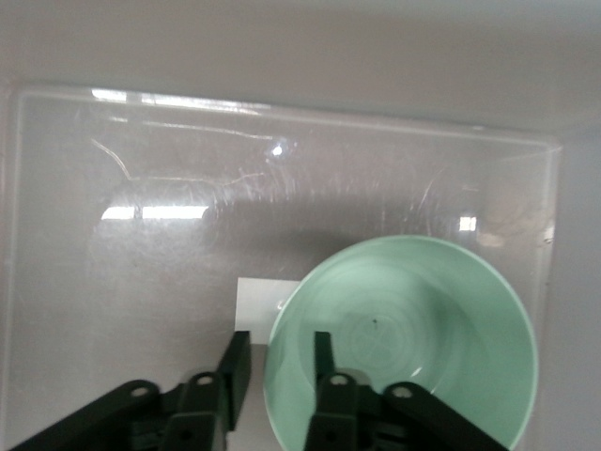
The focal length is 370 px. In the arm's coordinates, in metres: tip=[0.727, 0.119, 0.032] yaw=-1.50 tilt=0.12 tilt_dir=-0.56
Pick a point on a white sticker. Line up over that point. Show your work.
White sticker: pixel (258, 302)
Going straight down, the gripper lands at: (280, 357)
Error right in the picture ≈ -0.010 m
Error up in the picture ≈ 0.024 m
Picture right, in the arm's axes = (cos(yaw), sin(yaw)) = (cos(-1.50), sin(-1.50)) = (0.071, -0.997)
Picture up, in the arm's axes = (-sin(yaw), cos(yaw)) = (0.997, 0.071)
Move = error right × picture right + error up × picture up = -0.010 × (0.071, -0.997) + 0.024 × (0.997, 0.071) = (0.023, 0.012) m
Goal = tip + move = (0.727, 0.119) + (0.023, 0.012) = (0.750, 0.131) m
Distance to move = √(0.023² + 0.012²) = 0.026 m
Lined up already (within 0.02 m)? 0.026 ≥ 0.02, so no
